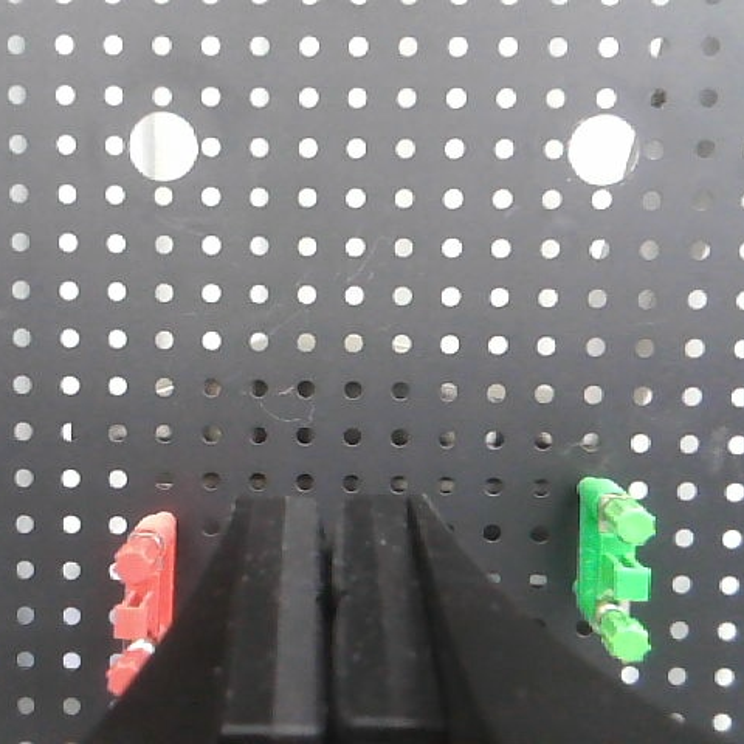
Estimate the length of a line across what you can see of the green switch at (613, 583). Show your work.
Actual size ≈ 5.2 cm
Endpoints: (611, 654), (616, 485)
Size in the image = √((616 − 611)² + (654 − 485)²) = 169 px
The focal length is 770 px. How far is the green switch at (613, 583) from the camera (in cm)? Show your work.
Depth = focal length × actual size ÷ size in the image = 770 × 5.2 ÷ 169 = 23.7 cm
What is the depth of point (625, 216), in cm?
25.8
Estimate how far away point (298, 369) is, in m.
0.263
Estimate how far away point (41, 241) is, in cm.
26.1
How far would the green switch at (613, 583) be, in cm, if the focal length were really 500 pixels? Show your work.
Depth = focal length × actual size ÷ size in the image = 500 × 5.2 ÷ 169 = 15.4 cm
